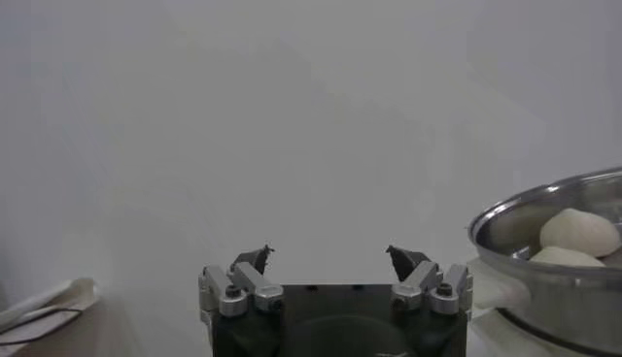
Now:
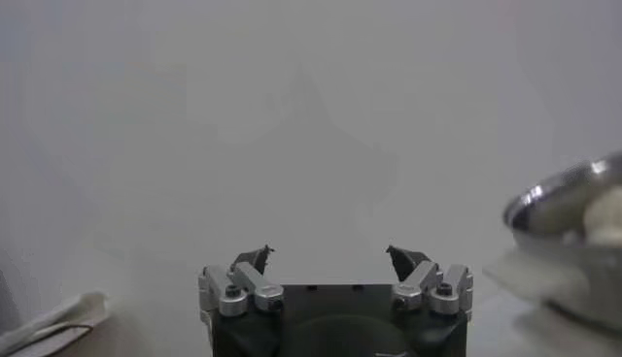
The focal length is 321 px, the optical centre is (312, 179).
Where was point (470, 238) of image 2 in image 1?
[445, 243]
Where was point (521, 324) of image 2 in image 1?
[476, 326]
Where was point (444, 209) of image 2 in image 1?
[422, 214]
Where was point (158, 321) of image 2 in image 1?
[146, 308]
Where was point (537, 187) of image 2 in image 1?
[501, 206]
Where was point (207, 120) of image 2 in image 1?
[202, 118]
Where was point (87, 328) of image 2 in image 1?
[77, 312]
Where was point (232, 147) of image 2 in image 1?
[226, 146]
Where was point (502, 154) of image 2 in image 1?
[479, 167]
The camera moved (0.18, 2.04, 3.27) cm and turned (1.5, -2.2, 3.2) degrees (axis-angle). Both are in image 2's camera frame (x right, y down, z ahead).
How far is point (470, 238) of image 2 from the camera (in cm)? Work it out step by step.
Same point in image 1: (445, 243)
Lens distortion: small
With the camera's turn undone = (445, 243) rotated by (-1.5, 2.2, -3.2) degrees = (464, 245)
Shift in y = 245 - 238 = 7 px, too small to triangulate
Depth ≈ 62.6 cm
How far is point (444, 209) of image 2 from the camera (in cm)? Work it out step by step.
Same point in image 1: (422, 214)
Lens distortion: small
With the camera's turn undone = (422, 214) rotated by (-1.5, 2.2, -3.2) degrees = (438, 216)
Shift in y = 216 - 209 = 7 px, too small to triangulate
Depth ≈ 62.2 cm
